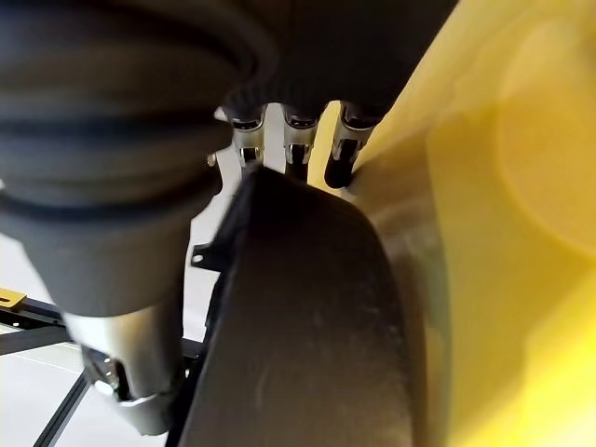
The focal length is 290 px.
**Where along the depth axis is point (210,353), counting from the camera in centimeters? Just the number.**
6.8

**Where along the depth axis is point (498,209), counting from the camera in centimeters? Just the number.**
7.7

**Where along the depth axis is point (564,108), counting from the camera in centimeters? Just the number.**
7.0

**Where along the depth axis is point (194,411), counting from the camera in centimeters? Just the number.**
6.3

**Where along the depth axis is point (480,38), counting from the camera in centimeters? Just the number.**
9.6

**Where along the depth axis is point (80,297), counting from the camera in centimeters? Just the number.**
6.1

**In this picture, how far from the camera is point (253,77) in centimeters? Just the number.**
6.1

